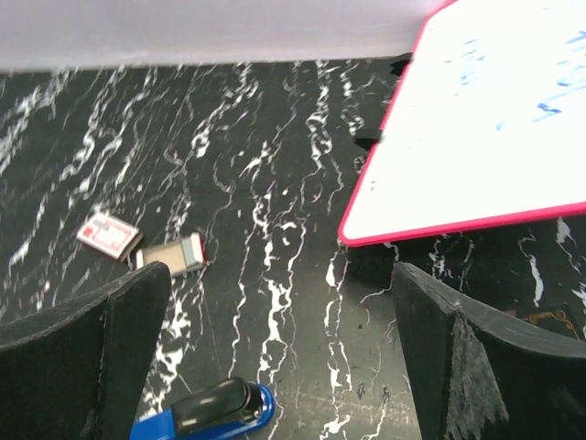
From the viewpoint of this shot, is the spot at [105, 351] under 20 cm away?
Yes
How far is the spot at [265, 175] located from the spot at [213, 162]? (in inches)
3.0 in
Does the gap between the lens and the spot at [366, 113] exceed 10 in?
Yes
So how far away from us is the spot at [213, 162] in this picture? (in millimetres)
516 mm
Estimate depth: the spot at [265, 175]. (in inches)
19.4 in
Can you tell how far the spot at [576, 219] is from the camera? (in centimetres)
40.5 cm
